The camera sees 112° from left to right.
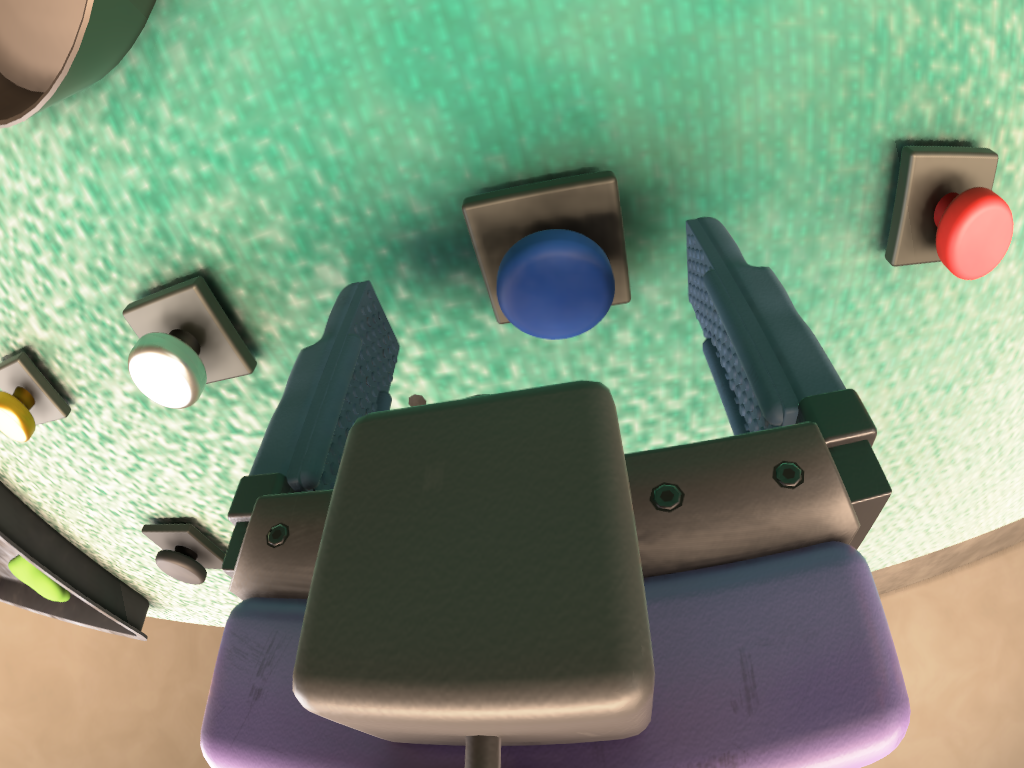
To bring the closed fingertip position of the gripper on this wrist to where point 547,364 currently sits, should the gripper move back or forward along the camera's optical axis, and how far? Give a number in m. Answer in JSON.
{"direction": "forward", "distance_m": 0.067}

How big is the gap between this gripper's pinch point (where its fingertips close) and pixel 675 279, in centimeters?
6.8

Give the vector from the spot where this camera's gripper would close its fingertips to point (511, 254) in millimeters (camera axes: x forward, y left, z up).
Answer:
(-7, 6, 8)

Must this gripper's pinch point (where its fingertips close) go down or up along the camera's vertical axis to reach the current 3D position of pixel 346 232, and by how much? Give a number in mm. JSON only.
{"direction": "up", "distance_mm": 25}

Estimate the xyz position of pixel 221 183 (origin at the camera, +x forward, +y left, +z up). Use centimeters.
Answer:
(16.0, 10.6, 7.3)

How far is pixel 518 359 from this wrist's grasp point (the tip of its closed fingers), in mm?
68

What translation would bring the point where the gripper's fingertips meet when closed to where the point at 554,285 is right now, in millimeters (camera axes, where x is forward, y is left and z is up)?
(-6, -6, -1)

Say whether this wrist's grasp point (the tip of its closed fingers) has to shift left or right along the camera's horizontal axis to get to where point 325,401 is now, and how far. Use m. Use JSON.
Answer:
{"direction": "left", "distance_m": 0.049}

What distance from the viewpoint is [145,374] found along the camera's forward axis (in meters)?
0.175

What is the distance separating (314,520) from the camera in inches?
3.07

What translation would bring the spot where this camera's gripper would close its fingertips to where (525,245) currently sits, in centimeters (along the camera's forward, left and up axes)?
(-1.0, 0.2, 1.0)

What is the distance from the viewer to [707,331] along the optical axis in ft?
0.453

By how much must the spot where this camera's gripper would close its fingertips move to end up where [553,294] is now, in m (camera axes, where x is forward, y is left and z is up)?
(-0.004, -0.006, -0.004)

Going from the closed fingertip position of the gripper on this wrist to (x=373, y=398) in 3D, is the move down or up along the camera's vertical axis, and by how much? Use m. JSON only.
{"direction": "down", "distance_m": 0.034}

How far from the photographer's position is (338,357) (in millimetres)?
127

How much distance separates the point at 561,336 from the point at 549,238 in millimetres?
33

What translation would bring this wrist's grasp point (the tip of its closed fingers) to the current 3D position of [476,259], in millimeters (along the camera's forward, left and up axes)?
(31, 19, 16)

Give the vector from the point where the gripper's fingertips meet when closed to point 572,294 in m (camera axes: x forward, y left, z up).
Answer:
(-0.004, -0.012, -0.004)

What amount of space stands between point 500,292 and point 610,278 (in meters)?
0.033
